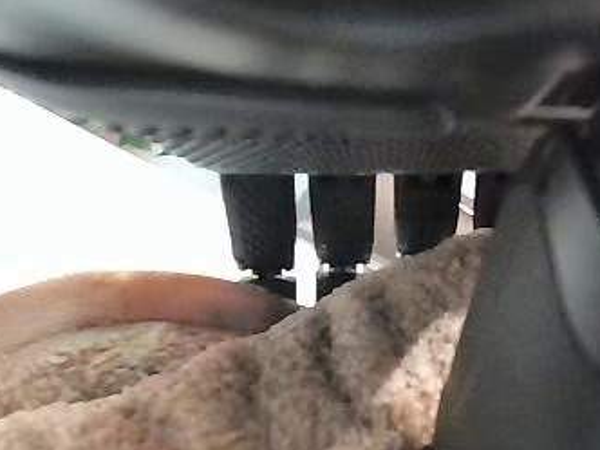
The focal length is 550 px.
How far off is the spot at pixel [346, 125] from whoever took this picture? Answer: Approx. 66mm.
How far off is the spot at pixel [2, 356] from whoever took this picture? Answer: Approx. 113mm.
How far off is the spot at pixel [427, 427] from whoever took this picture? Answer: Approx. 81mm.
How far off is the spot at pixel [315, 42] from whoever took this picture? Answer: Approx. 56mm.
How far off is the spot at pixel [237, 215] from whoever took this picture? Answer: Approx. 132mm.
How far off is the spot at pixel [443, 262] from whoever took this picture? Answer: Approx. 92mm.
